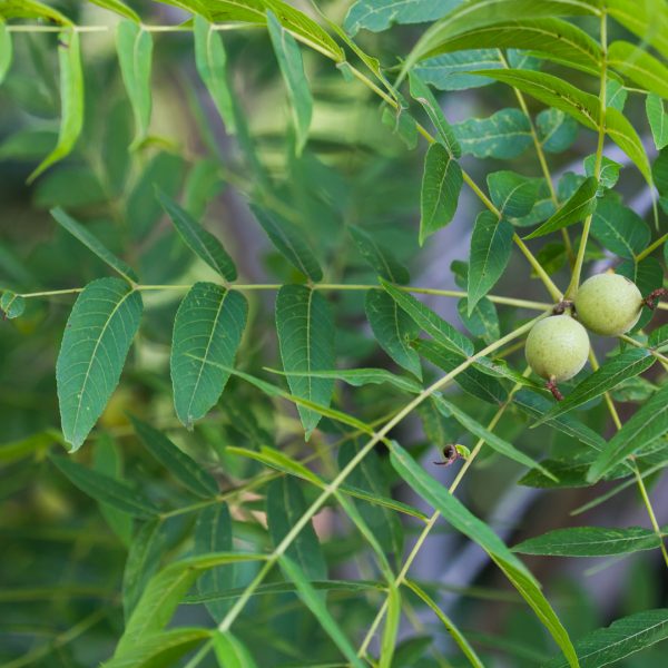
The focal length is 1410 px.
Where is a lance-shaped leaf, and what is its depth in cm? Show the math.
Location: (94, 354)
Edge pixels: (74, 450), (116, 278)
Span in pixels = √((116 - 74)² + (450 - 278)²) = 177 px
True span ≈ 7.9 cm
Distance from the camera = focal length × true span / span in pixels = 1410 × 7.9 / 177 = 62.9 cm
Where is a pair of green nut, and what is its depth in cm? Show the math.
Location: (570, 334)
Edge pixels: (532, 369), (634, 283)
Span in pixels = √((634 - 532)² + (369 - 283)²) = 133 px
True span ≈ 5.7 cm
Distance from the camera = focal length × true span / span in pixels = 1410 × 5.7 / 133 = 60.4 cm
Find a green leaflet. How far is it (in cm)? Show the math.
Location: (484, 542)
Edge pixels: (393, 442), (578, 665)
Span in pixels = √((578 - 393)² + (665 - 442)²) = 290 px
True span ≈ 11.1 cm
Distance from the camera = focal length × true span / span in pixels = 1410 × 11.1 / 290 = 54.0 cm
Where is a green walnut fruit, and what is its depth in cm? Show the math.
Location: (608, 304)
Edge pixels: (576, 301), (641, 307)
Span in pixels = √((641 - 576)² + (307 - 301)²) = 65 px
True span ≈ 2.9 cm
Distance from the camera = focal length × true span / span in pixels = 1410 × 2.9 / 65 = 62.9 cm
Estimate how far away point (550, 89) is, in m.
0.60
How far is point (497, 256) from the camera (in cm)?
64.1
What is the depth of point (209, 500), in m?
0.73
